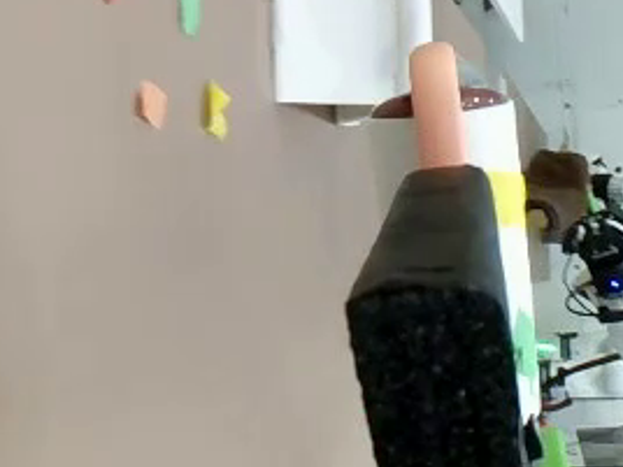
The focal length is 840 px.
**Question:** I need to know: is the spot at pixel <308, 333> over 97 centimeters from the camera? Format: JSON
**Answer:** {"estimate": false}

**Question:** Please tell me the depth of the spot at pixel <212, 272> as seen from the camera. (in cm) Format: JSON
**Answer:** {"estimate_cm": 47.6}

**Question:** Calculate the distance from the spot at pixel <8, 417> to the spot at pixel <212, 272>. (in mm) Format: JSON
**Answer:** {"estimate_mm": 183}

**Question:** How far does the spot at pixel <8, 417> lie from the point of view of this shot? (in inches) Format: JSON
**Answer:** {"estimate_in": 12.2}

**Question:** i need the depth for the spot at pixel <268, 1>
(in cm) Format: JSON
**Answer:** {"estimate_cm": 55.5}

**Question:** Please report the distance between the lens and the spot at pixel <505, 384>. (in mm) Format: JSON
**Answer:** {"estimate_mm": 92}

